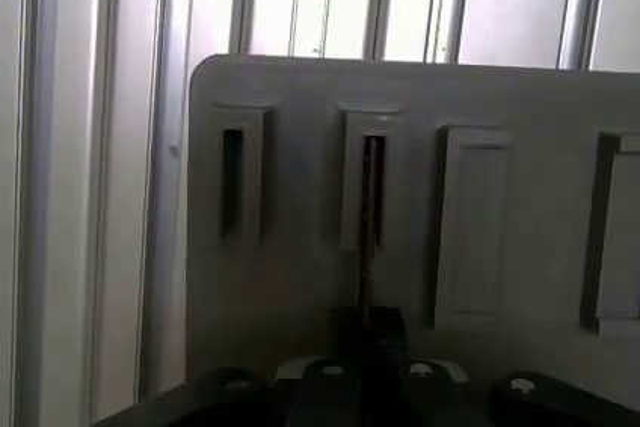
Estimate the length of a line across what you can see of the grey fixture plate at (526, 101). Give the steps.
Actual size ≈ 9.1 cm
Opposite edges: (486, 377), (499, 68)
Apparent size = √((499 - 486)² + (377 - 68)²) = 309 px
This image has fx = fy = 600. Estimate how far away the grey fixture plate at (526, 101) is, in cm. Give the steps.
Distance = focal length × actual size / apparent size = 600 × 9.1 / 309 = 17.7 cm
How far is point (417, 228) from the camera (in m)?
0.171
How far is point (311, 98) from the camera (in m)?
0.166
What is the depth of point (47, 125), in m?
0.179
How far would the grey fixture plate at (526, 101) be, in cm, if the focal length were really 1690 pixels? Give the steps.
Distance = focal length × actual size / apparent size = 1690 × 9.1 / 309 = 49.8 cm
